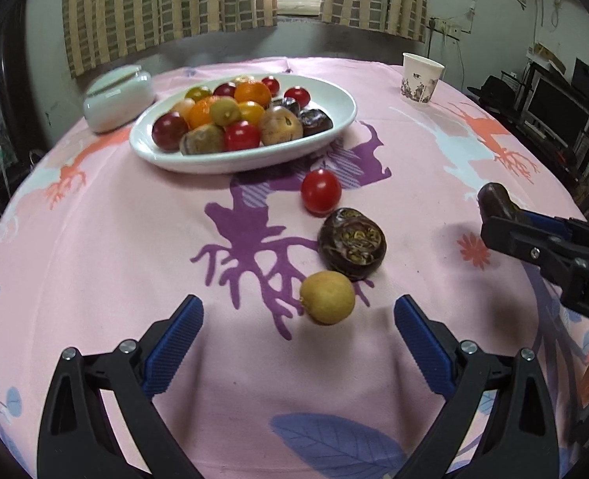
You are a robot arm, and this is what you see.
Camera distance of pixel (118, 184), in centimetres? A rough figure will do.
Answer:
Approximately 19cm.
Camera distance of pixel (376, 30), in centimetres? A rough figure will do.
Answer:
Approximately 59cm.
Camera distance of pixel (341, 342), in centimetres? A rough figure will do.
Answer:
Approximately 12cm.
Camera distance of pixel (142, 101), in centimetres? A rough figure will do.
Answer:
Approximately 28cm.
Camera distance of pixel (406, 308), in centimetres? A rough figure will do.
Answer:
Approximately 10cm.
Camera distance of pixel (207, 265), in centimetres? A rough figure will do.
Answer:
Approximately 14cm.
